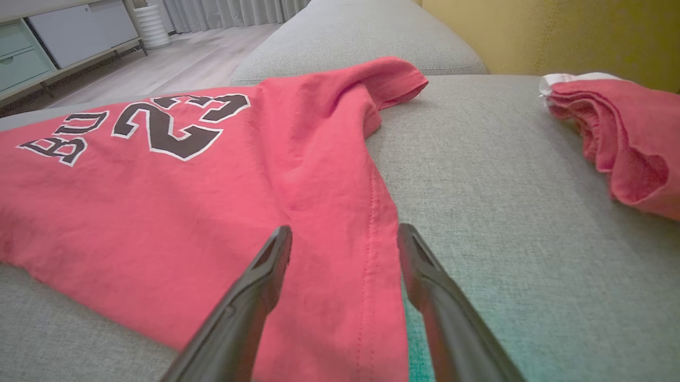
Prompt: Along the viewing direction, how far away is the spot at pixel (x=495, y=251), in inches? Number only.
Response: 5.5

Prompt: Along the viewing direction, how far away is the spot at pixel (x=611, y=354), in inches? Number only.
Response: 4.2

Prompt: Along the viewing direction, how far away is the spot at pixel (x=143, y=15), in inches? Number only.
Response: 92.9

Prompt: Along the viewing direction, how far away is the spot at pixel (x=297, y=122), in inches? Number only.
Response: 8.1

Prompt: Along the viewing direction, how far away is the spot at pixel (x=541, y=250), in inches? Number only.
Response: 5.5

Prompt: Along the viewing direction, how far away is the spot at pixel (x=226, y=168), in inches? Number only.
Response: 6.5

